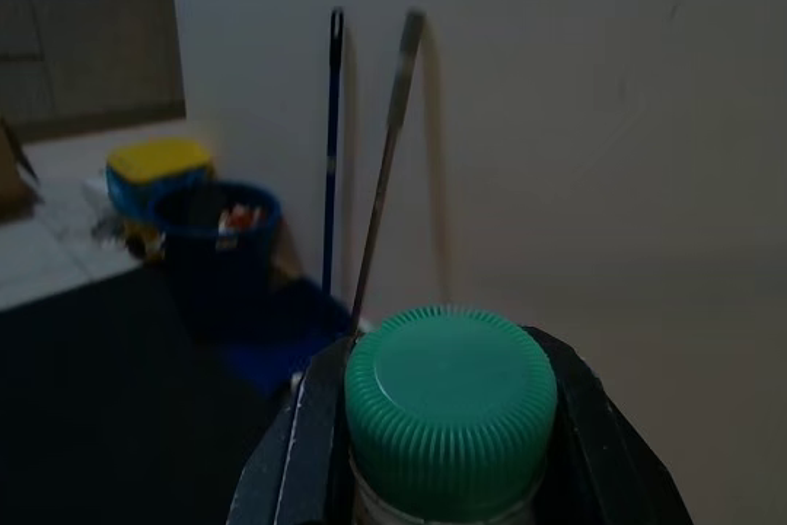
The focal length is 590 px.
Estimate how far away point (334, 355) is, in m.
0.090
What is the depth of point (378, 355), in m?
0.079
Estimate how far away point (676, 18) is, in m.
0.659
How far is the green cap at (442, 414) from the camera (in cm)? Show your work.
Actual size ≈ 2.6 cm
Edges: (347, 414), (554, 414)
Apparent size = 554 − 347 = 207 px
Distance = focal length × actual size ÷ apparent size = 590 × 2.6 ÷ 207 = 7.4 cm
